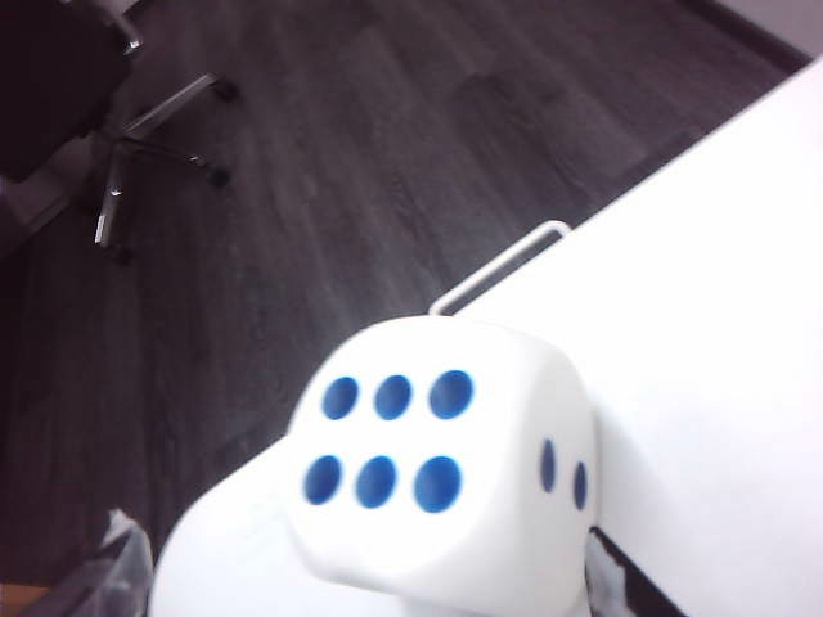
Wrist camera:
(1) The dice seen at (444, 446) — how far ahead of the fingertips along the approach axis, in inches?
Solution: About 2.3 in along the axis.
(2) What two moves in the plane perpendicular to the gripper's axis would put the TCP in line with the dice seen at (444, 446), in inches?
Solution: The gripper should go 0.6 in right and 1.5 in down.
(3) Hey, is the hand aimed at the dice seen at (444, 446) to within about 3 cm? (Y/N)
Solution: N
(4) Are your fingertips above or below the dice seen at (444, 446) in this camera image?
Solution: The fingertips appear below the dice seen at (444, 446) in the camera image.
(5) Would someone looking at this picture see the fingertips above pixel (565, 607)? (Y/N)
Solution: Y.
